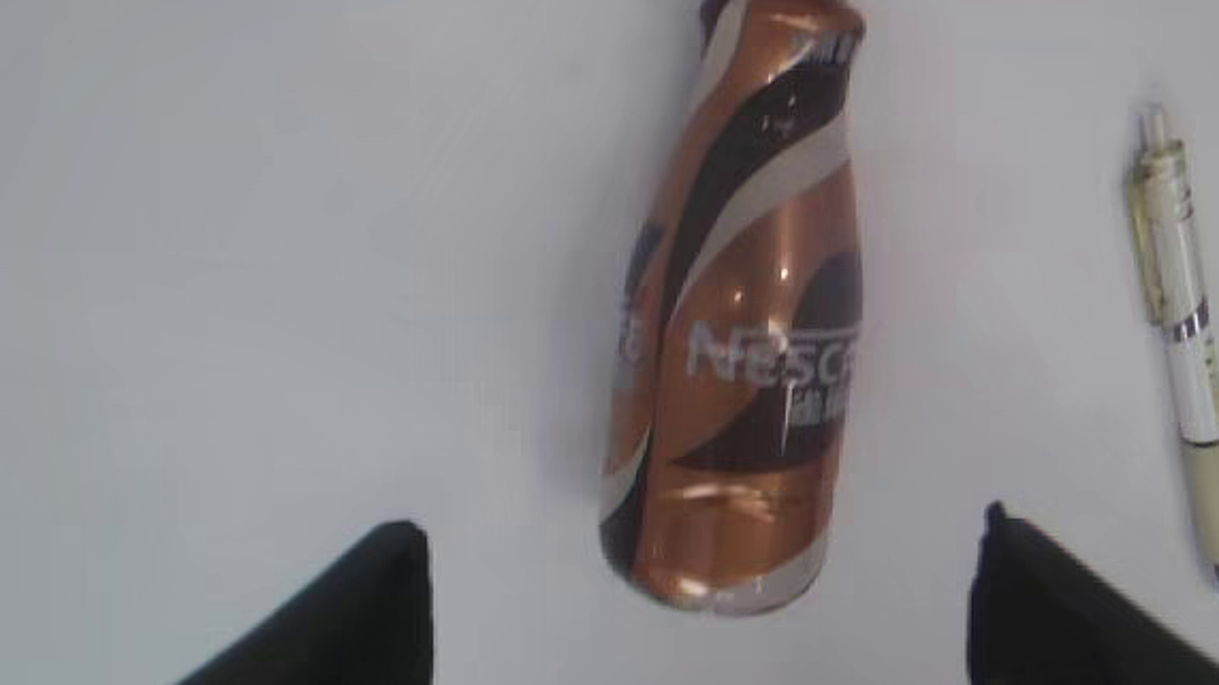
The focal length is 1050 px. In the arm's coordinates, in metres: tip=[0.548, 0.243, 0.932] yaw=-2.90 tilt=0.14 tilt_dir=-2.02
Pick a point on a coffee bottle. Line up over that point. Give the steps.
Coffee bottle: at (746, 304)
Going straight down, the gripper lands at: (649, 330)
Offset right in the picture ≈ 0.020 m
Offset up in the picture ≈ 0.007 m
Picture right, in the arm's axes = (cos(yaw), sin(yaw)) = (cos(-2.90), sin(-2.90)) = (-0.971, -0.239)
Picture up, in the arm's axes = (-sin(yaw), cos(yaw)) = (0.239, -0.971)
Move = offset right * picture right + offset up * picture up = 0.020 * (-0.971, -0.239) + 0.007 * (0.239, -0.971) = (-0.018, -0.012) m
Goal = tip + move = (0.548, 0.243) + (-0.018, -0.012) = (0.530, 0.231) m
Distance to move = sqrt((-0.018)^2 + (-0.012)^2) = 0.022 m
Lined up before the move (within 0.02 m)? 0.022 >= 0.02, so no
